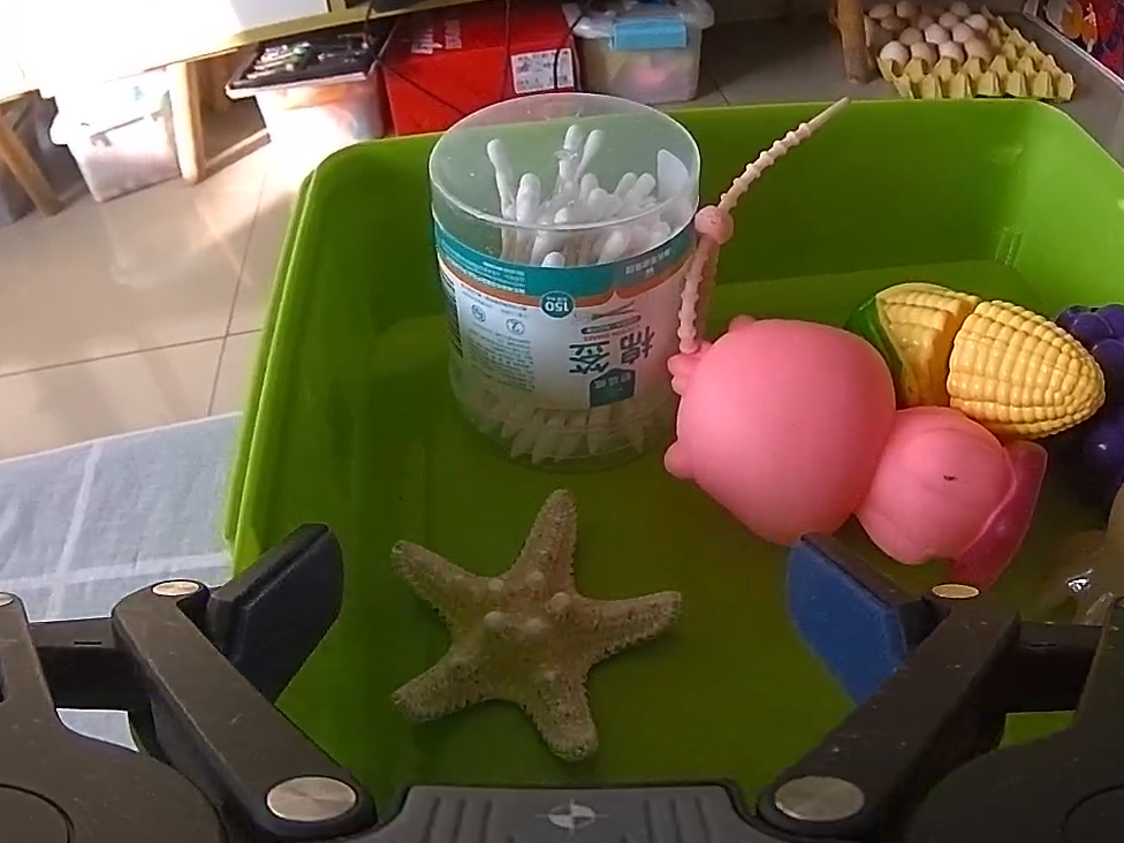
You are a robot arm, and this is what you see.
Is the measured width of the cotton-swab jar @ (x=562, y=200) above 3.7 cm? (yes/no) yes
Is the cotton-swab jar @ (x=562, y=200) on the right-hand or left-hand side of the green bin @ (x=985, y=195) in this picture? left
